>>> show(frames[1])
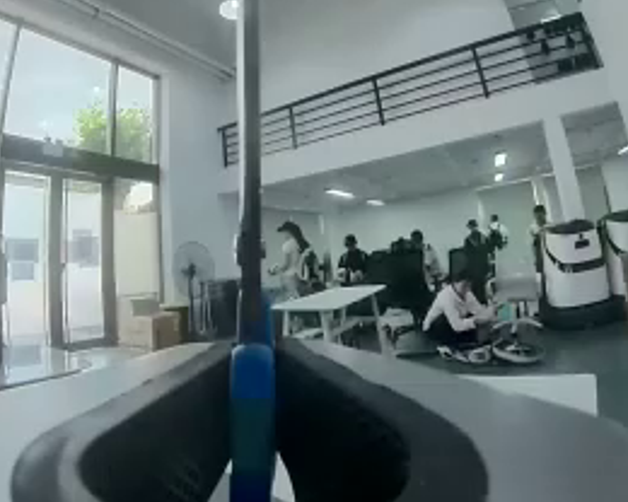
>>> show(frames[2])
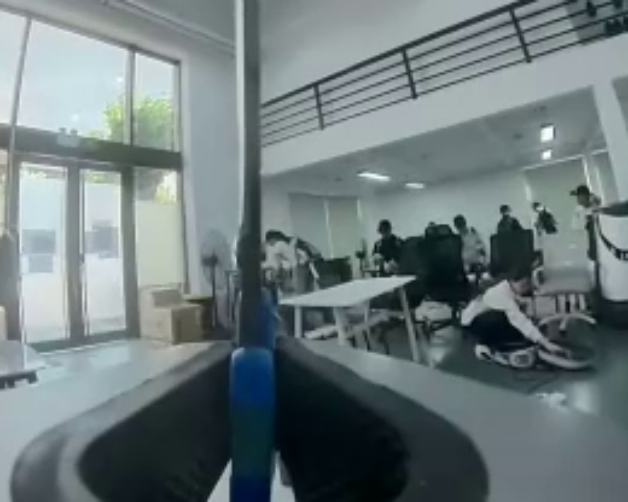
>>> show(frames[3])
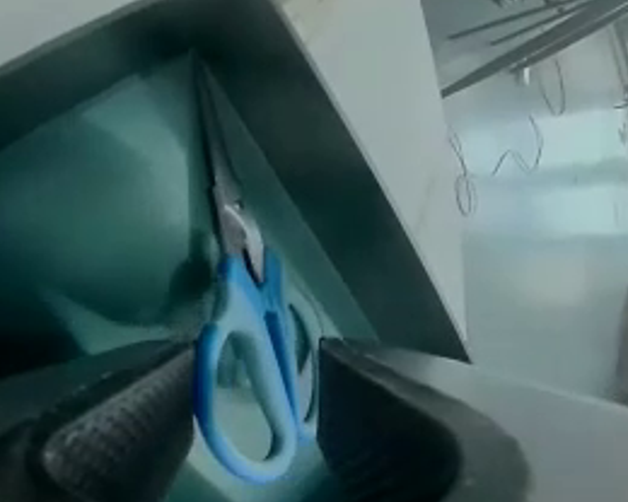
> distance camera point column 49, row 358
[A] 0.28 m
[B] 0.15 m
[B] 0.15 m
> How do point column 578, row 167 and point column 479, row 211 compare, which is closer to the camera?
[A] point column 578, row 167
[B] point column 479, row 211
[B] point column 479, row 211
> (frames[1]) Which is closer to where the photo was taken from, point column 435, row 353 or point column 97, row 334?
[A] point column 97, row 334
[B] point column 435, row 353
[B] point column 435, row 353
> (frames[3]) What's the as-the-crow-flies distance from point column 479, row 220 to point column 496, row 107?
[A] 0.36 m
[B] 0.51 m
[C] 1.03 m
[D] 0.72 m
[D] 0.72 m
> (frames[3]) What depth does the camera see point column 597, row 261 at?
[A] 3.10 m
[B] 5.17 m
[A] 3.10 m
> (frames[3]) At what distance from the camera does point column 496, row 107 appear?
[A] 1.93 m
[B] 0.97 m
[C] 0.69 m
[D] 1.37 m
[A] 1.93 m
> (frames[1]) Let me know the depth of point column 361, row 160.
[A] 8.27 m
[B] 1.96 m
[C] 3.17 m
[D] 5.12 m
[D] 5.12 m
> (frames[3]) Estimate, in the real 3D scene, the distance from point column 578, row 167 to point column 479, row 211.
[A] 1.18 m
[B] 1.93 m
[B] 1.93 m
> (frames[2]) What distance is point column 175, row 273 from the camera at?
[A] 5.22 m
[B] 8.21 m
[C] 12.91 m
[A] 5.22 m
